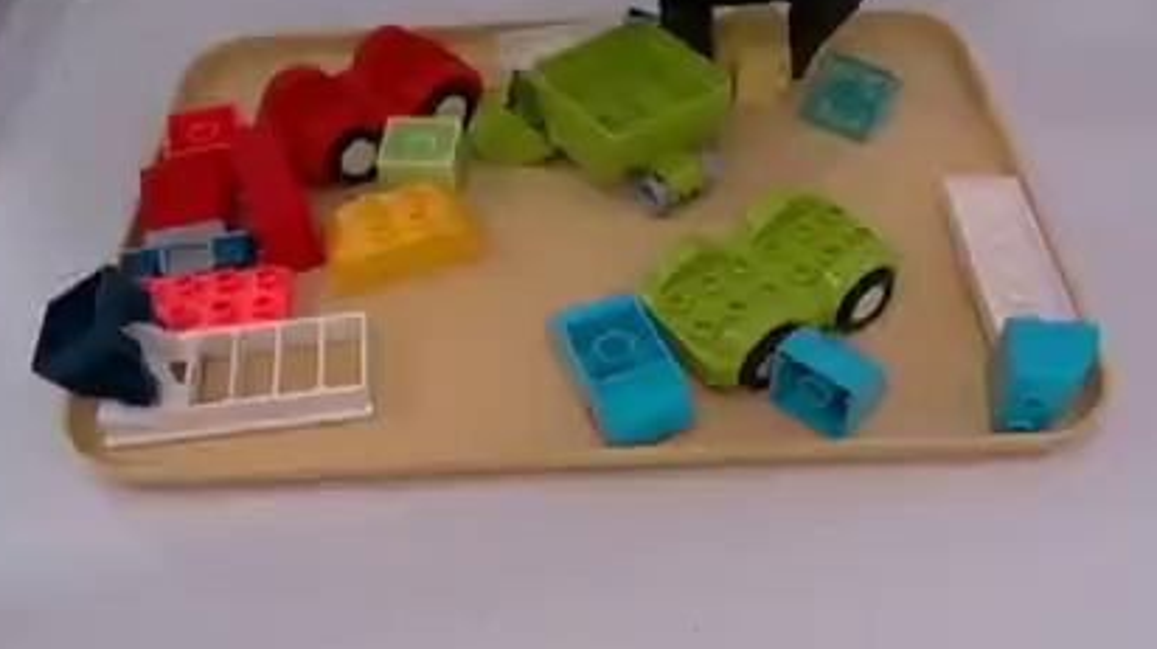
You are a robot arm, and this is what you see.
Let's figure out how wide the block at (x=619, y=372) is. Report lengths in millimetres. Number only.
37
Tell me the actual length of the block at (x=619, y=372). Report lengths in millimetres. Number only.
59
Based on this photo, what's the distance between the block at (x=619, y=372) and the yellow-orange brick at (x=408, y=237)? Report lengths in millimetres. Number only.
108
Camera distance of the block at (x=619, y=372)? Report lengths in millimetres. Number only.
390
